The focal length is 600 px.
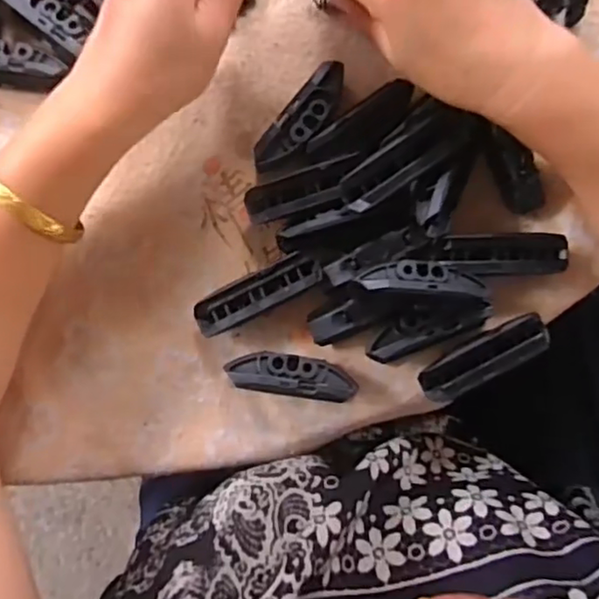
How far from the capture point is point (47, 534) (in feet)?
3.54

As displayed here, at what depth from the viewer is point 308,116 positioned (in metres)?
0.32

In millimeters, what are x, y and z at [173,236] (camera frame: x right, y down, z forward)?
(-73, -37, 344)

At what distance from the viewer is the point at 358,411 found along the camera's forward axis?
34.5 cm

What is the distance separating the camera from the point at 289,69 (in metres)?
0.34

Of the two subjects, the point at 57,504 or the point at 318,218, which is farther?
the point at 57,504

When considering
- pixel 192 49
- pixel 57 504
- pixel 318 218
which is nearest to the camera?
pixel 192 49

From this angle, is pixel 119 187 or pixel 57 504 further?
pixel 57 504

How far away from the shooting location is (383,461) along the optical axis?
1.090 feet

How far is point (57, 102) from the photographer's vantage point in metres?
0.27

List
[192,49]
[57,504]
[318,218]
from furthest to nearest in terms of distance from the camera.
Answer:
[57,504]
[318,218]
[192,49]

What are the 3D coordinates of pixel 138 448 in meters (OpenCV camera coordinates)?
(-0.091, 0.082, 0.345)

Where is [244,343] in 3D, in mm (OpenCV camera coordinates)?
(-32, 24, 347)

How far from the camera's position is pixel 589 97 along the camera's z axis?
10.68 inches

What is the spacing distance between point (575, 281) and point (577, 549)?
0.14 meters

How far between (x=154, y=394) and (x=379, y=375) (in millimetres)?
128

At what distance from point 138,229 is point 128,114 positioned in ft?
0.28

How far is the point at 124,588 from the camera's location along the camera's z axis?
0.987 feet

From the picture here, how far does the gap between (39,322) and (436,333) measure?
8.72 inches

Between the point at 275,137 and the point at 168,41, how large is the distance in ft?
0.26

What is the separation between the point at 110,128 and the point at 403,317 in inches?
6.95

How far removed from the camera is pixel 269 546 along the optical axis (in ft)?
0.97

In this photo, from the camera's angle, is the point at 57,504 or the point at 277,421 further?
the point at 57,504
